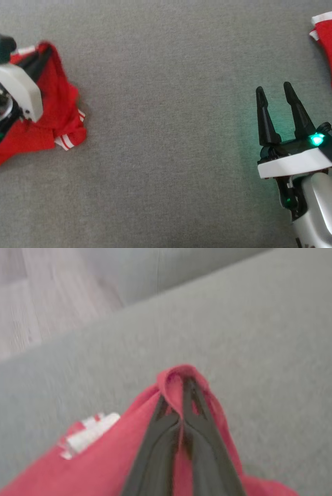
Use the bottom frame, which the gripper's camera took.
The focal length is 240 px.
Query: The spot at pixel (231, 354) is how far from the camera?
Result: Looking through the camera, the spot at pixel (231, 354) is about 20.3 cm away.
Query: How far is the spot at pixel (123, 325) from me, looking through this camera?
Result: The camera depth at the spot at pixel (123, 325) is 25.0 cm.
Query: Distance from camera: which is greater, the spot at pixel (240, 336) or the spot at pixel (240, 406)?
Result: Of the spot at pixel (240, 336) and the spot at pixel (240, 406), the one with the larger depth is the spot at pixel (240, 336).
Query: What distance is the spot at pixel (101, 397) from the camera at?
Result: Measured from the camera, the spot at pixel (101, 397) is 19.9 cm away.
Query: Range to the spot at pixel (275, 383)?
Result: The picture puts the spot at pixel (275, 383) at a depth of 18.2 cm.
